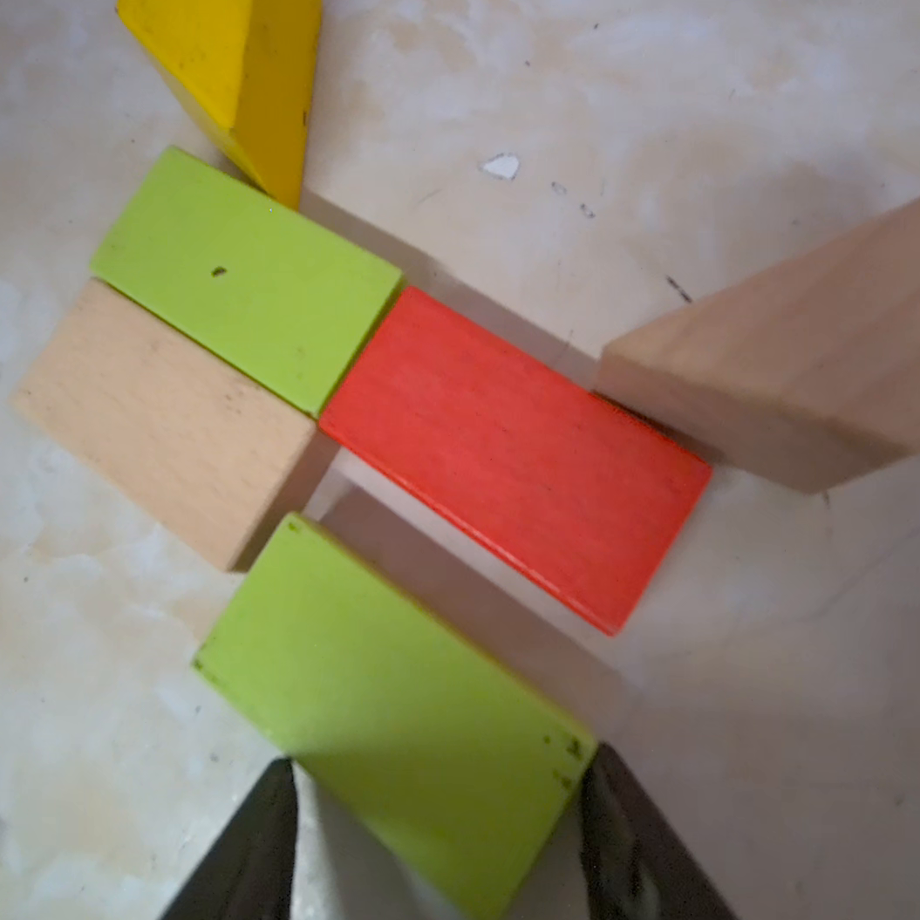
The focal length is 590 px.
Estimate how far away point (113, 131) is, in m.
0.145
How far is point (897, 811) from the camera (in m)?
0.089
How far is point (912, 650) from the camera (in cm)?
9.3
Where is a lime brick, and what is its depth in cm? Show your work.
Location: (450, 756)
Endpoints: (232, 602), (547, 837)
Size in pixels = √((547 − 232)² + (837 − 602)²) = 393 px
Real size ≈ 6.0 cm
Distance from the camera = focal length × real size ÷ size in pixels = 590 × 6.0 ÷ 393 = 9.0 cm
